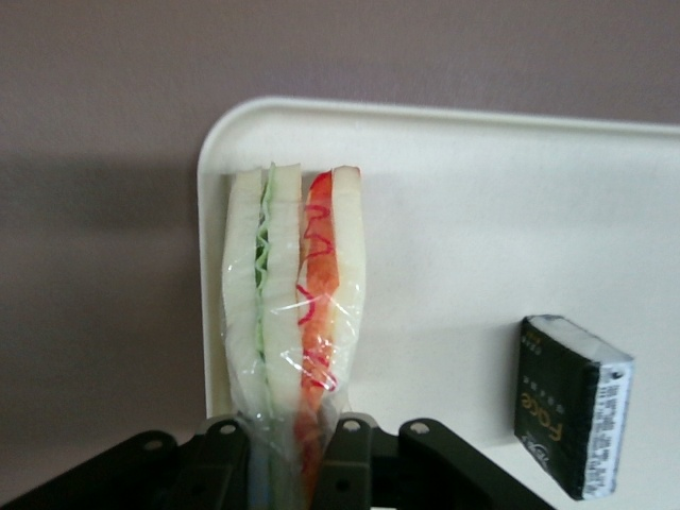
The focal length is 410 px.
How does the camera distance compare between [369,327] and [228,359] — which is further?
[369,327]

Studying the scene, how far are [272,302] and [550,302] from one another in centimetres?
17.0

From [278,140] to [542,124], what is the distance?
0.133 metres

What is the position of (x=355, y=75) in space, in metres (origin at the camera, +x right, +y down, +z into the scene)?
(0.006, -0.086, 0.192)

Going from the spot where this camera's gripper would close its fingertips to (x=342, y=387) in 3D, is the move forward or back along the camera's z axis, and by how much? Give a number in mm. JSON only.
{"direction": "back", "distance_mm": 38}

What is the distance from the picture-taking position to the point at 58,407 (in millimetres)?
206

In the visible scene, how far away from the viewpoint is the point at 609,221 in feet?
0.738

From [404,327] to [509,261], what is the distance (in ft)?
0.219

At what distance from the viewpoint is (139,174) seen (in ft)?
0.617

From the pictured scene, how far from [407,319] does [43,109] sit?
0.194 metres

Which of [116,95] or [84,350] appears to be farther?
[84,350]

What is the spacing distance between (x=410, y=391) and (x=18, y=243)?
0.207 metres

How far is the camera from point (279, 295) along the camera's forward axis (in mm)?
132

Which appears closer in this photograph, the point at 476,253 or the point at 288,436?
the point at 288,436

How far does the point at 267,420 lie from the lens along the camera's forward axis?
0.119 metres

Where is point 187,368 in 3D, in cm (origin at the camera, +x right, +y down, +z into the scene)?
(-8.0, 5.5, 21.1)

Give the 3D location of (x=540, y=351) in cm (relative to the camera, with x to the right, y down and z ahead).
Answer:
(10.0, 4.6, 20.8)

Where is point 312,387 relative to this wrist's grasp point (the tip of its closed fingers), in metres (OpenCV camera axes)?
(0.003, -0.015, -0.042)

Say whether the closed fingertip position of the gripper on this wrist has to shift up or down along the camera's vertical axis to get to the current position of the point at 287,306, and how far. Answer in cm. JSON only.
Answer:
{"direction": "up", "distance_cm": 3.8}

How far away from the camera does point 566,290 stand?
23.0cm

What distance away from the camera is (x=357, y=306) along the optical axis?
5.34 inches

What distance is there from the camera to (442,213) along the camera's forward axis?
209 millimetres

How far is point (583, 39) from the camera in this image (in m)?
0.204

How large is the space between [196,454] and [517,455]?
21.5 cm

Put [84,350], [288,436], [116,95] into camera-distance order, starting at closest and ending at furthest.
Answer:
[288,436] < [116,95] < [84,350]

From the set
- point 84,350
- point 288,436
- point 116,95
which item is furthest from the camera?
point 84,350

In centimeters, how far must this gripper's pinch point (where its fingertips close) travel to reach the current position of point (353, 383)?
6.2
